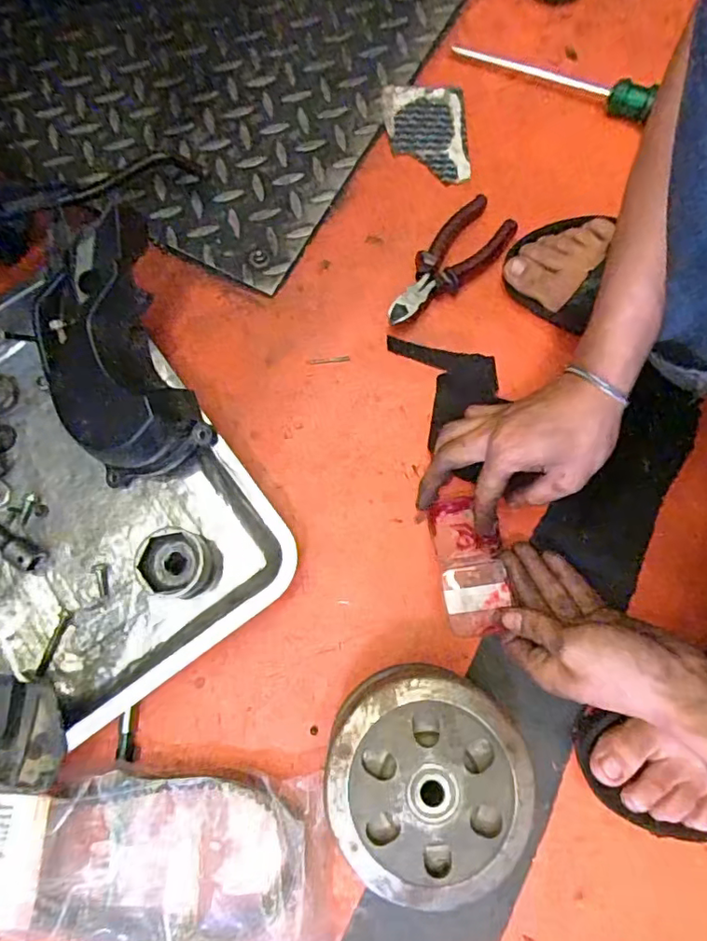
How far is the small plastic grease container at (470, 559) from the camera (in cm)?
43.6
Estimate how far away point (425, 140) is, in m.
0.56
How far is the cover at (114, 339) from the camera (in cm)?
43.1
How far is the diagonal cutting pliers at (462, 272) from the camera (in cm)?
51.1
